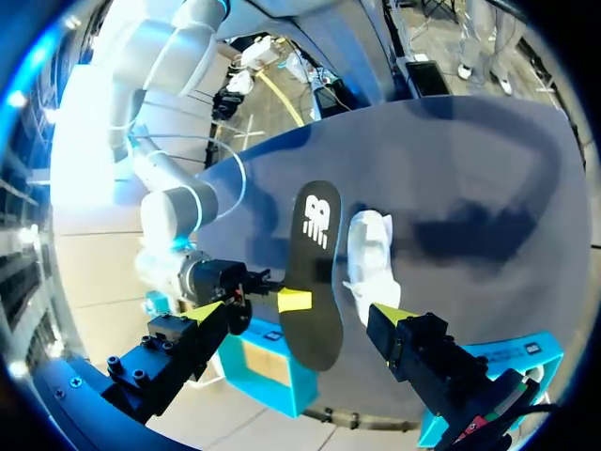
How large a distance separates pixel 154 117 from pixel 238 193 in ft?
5.812

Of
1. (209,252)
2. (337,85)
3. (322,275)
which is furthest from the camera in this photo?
(337,85)

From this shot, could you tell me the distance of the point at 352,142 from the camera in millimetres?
479

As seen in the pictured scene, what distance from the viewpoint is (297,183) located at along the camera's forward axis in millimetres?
577

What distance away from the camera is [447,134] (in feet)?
1.110

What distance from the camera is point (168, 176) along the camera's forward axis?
0.373 meters

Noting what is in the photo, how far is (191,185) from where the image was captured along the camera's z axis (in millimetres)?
368

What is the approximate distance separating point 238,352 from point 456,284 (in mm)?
839

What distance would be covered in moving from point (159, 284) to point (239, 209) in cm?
46.9

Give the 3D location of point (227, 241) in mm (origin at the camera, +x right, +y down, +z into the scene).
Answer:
(-287, 47, 766)

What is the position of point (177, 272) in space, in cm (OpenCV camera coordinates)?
(-19.0, 6.6, 26.7)

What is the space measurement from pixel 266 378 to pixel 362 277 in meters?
0.665

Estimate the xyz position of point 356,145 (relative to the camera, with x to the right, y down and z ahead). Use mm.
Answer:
(151, -224, 474)

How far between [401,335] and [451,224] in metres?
0.416

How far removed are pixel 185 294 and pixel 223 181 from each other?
609 millimetres

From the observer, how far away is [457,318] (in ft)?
1.078

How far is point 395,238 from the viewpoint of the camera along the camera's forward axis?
1.403 feet

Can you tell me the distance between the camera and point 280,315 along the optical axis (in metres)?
0.250

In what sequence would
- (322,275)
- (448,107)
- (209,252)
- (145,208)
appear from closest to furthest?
(322,275) < (145,208) < (448,107) < (209,252)

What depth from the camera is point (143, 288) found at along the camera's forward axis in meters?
1.594

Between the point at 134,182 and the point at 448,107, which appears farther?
the point at 134,182

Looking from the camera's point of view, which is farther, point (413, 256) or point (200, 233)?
point (200, 233)
